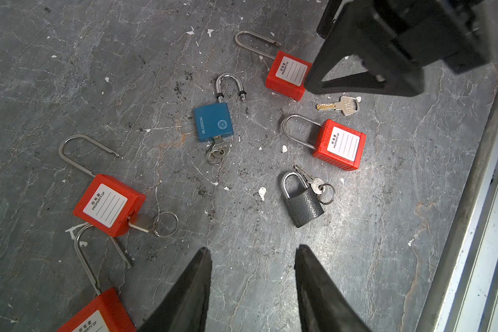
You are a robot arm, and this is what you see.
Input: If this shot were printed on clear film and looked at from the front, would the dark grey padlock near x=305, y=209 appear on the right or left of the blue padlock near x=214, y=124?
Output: right
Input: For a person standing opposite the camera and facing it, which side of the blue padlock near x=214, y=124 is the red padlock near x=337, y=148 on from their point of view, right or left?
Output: left
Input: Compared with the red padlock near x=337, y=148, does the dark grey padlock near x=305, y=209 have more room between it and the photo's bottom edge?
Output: no
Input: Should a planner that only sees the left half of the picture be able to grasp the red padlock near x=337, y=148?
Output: no
